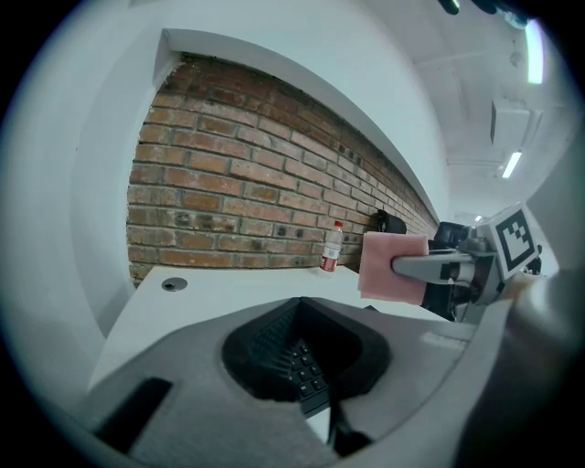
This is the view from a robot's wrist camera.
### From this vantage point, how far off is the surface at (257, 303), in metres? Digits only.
0.305

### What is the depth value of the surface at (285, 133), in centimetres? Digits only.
42.8

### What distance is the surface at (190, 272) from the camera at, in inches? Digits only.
13.5

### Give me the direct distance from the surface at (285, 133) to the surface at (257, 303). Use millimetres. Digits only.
537

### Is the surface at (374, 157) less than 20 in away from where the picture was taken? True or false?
false

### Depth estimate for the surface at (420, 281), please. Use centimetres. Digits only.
14.4

